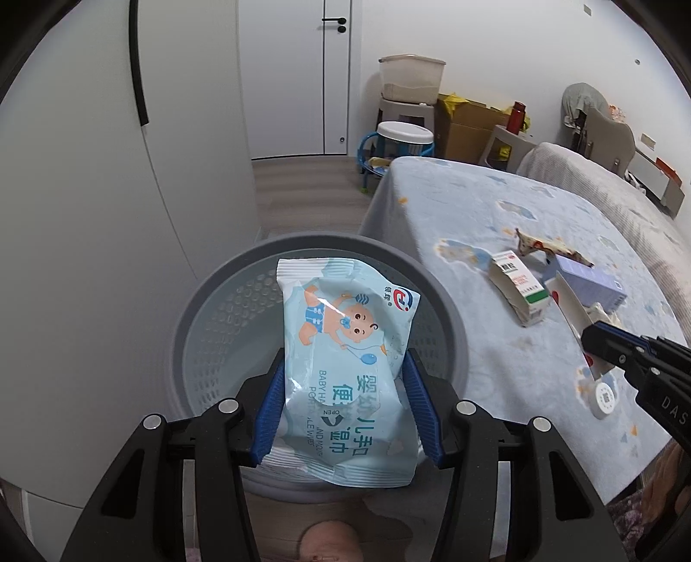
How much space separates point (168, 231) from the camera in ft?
1.35

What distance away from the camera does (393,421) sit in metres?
0.10

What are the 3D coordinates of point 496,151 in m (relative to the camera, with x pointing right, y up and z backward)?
(0.841, 0.809, -1.159)

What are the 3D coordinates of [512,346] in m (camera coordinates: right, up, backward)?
(0.163, -0.050, -0.222)

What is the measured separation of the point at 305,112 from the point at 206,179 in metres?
1.30

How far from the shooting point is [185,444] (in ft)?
0.20

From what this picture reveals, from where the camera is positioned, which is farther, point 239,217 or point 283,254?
point 239,217

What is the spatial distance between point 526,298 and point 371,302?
20.7 centimetres

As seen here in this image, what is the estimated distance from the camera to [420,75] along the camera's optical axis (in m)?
1.04

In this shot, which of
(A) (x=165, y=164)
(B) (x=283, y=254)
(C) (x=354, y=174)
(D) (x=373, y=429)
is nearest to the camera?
(D) (x=373, y=429)

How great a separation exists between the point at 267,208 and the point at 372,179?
61.2 centimetres

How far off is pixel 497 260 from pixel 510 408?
16.5 cm

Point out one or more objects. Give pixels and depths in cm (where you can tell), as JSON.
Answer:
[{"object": "white round lid", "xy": [604, 400]}, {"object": "light blue baby wipes pack", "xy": [345, 354], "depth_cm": 10.7}, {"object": "open grey mesh bin", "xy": [207, 302]}]

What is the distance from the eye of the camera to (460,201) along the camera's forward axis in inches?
16.00

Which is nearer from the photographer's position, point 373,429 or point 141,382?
point 373,429

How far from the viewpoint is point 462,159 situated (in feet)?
4.48

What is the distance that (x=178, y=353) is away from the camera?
19.8cm

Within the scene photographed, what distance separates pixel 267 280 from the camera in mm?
312
